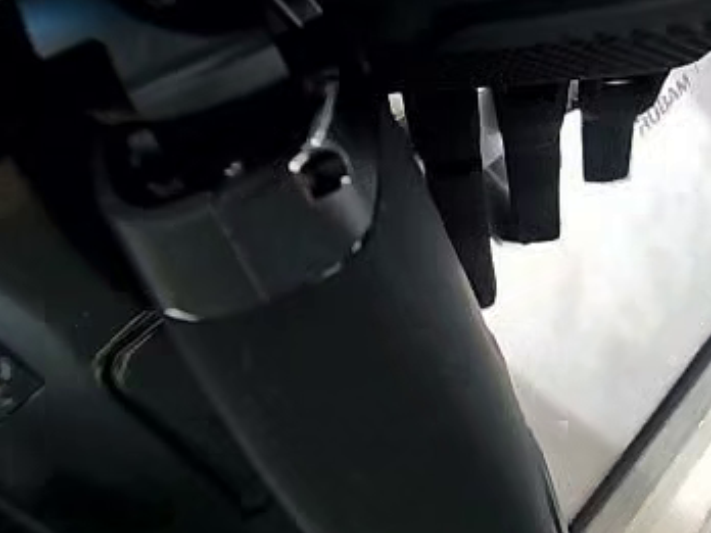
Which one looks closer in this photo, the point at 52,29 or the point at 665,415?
the point at 52,29

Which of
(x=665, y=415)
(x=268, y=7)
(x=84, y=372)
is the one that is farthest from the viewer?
(x=665, y=415)

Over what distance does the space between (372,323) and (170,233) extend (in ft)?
0.071

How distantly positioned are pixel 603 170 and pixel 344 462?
0.321 ft

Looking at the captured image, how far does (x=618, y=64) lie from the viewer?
71mm

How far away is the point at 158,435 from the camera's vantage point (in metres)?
0.150

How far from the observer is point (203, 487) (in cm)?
15.6

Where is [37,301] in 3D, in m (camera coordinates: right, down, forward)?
(-0.065, 0.007, 0.137)

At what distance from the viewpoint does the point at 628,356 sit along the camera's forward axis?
0.200 metres

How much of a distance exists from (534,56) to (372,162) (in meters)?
0.027

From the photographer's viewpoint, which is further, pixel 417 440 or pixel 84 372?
pixel 84 372

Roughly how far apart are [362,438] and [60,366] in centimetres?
9.3

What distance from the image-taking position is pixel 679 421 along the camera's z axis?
8.19 inches

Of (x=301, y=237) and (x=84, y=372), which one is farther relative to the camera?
(x=84, y=372)

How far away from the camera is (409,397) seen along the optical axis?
0.070 meters

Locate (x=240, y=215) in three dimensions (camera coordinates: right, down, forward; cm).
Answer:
(-1.1, -0.5, 5.8)

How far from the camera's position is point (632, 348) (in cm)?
20.1

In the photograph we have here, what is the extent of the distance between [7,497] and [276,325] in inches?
4.20

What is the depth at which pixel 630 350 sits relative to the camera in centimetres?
20.0

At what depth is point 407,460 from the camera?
0.240ft

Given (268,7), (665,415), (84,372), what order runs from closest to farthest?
(268,7)
(84,372)
(665,415)

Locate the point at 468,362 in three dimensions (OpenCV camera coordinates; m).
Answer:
(0.014, 0.012, 0.074)

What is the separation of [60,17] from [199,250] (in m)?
0.024
